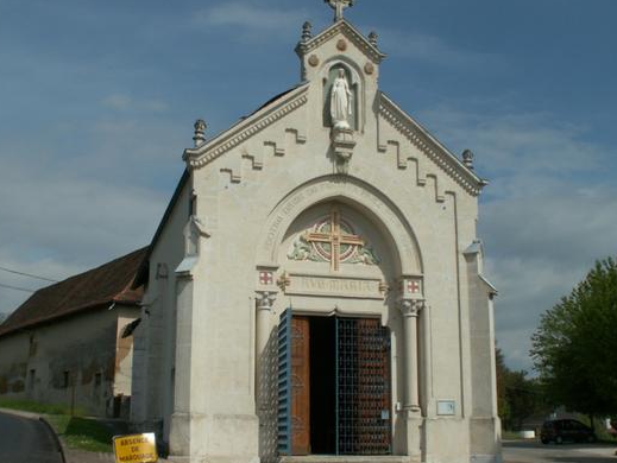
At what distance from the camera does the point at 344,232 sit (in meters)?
22.3

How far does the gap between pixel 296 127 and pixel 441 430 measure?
8670mm

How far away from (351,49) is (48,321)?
31.5 meters

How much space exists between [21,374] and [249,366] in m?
35.4

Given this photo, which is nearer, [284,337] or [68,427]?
[284,337]

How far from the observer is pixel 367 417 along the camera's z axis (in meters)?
21.3

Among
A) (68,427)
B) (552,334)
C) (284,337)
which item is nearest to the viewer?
(284,337)

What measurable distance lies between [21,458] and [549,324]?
37.6 m

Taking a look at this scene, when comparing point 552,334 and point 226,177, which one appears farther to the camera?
point 552,334

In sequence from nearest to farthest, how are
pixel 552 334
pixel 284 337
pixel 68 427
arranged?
pixel 284 337 → pixel 68 427 → pixel 552 334

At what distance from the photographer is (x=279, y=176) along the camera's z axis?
833 inches

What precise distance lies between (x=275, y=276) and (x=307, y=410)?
3.51 m

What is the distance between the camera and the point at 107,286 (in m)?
45.4

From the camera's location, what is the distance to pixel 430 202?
2262 cm

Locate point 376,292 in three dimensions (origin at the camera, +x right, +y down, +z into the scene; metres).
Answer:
(1.82, 1.64, 22.08)

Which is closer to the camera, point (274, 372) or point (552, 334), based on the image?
point (274, 372)

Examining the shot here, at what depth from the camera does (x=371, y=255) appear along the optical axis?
22358mm

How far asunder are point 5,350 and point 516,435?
3821 cm

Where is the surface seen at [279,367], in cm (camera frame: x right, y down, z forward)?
(-70, 334, 2015)

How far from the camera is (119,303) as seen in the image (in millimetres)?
40856

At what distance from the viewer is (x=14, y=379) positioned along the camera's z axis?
171 feet

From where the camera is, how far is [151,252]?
89.2 ft

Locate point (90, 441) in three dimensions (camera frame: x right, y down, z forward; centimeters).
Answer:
(-564, 544, 2123)
